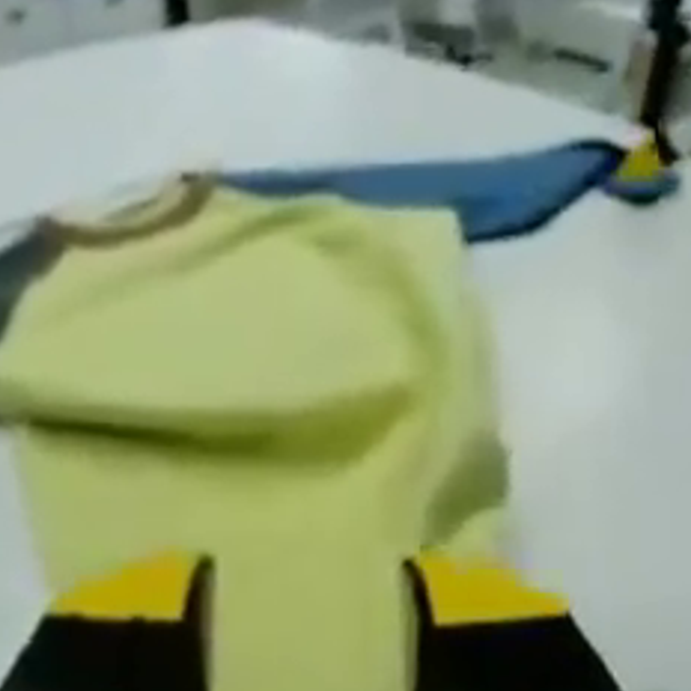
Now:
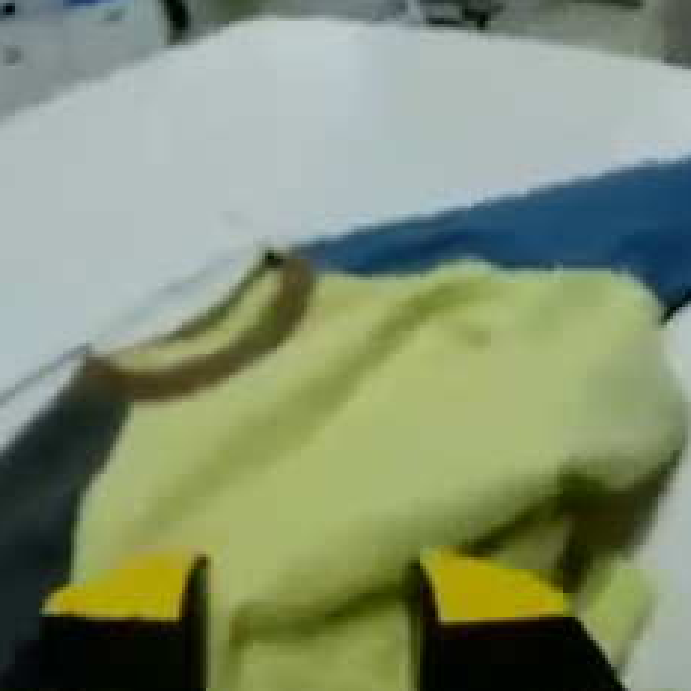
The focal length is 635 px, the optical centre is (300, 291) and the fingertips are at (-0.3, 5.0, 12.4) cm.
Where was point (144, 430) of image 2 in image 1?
[75, 263]
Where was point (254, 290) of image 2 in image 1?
[171, 191]
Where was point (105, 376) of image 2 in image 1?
[53, 228]
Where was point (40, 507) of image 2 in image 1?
out of view
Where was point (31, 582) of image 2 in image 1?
out of view
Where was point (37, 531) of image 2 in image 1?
out of view
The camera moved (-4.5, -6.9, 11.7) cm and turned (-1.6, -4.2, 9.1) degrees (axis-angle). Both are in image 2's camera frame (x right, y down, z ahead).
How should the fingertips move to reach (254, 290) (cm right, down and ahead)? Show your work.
Same point in image 1: (171, 191)
Lens distortion: small
Corrected for the turn = (171, 191) rotated by (1.6, 4.2, -9.1) degrees = (203, 192)
Parallax in y = 192 − 290 = -98 px
Pixels from centre = 192 − 291 = -99 px
Depth = (focal length × move down − pixels from centre × move ahead) ÷ parallax = (635 × (-6.9) − (-99) × 11.7) ÷ (-98) = (-4381.5 − (-1158.3)) ÷ (-98) = -3223.2 ÷ (-98) = 32.9 cm
Right of the camera = (x − centre x) × depth ÷ focal length = (254 − 300) × 32.9 ÷ 635 = -2.4 cm
Down from the camera = (y − centre y) × depth ÷ focal length = (290 − 291) × 32.9 ÷ 635 = -0.1 cm
From the fingertips = (right, down, depth) − fingertips = (-2.4, -0.1, 32.9) − (-0.3, 5.0, 12.4) = (-2.1, -5.1, 20.5) cm
Would the fingertips close on that exact spot? no
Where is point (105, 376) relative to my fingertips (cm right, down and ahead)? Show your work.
Same point in image 1: (53, 228)
Lens distortion: significant, but it mostly cancels in the depth
Corrected for the turn = (53, 228) rotated by (1.6, 4.2, -9.1) degrees = (97, 247)
Parallax in y = 247 − 376 = -129 px
Pixels from centre = 247 − 291 = -44 px
Depth = (focal length × move down − pixels from centre × move ahead) ÷ parallax = (635 × (-6.9) − (-44) × 11.7) ÷ (-129) = (-4381.5 − (-514.8)) ÷ (-129) = -3866.7 ÷ (-129) = 30.0 cm
Right of the camera ≈ -9.6 cm
Down from the camera ≈ 4.2 cm
From the fingertips = (right, down, depth) − fingertips = (-9.6, 4.2, 30.0) − (-0.3, 5.0, 12.4) = (-9.3, -0.8, 17.6) cm
Would the fingertips close on that exact spot? no
